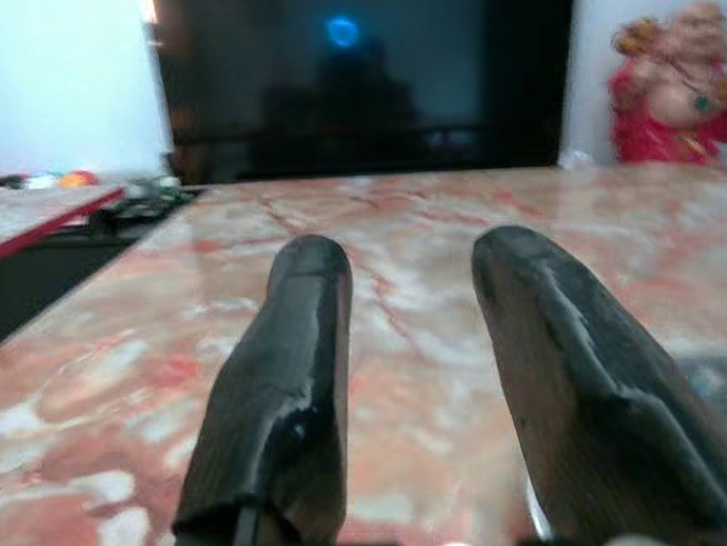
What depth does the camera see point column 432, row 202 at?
Its depth is about 750 millimeters.

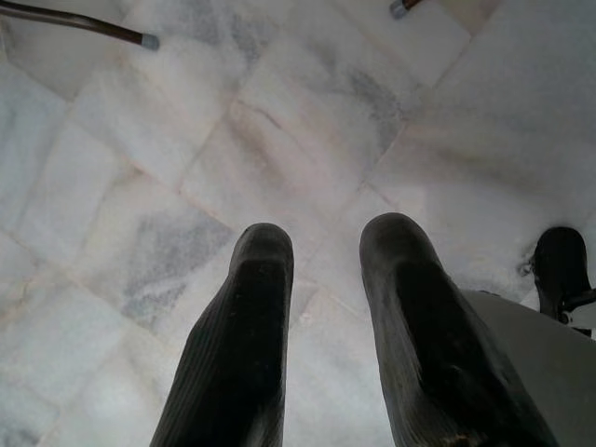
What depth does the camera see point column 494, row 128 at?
Its depth is about 607 millimeters.

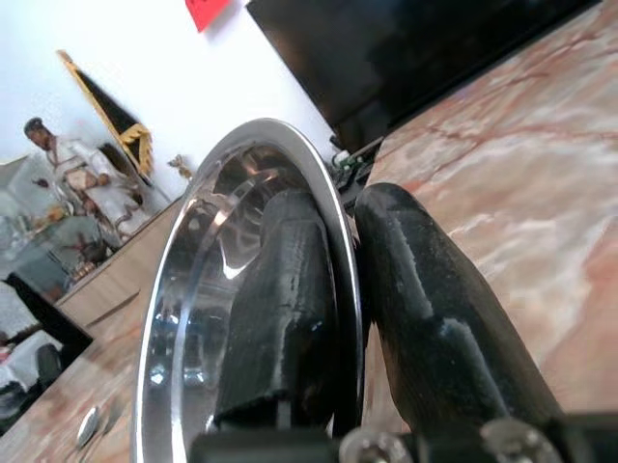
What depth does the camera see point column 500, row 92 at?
Its depth is about 544 millimeters.

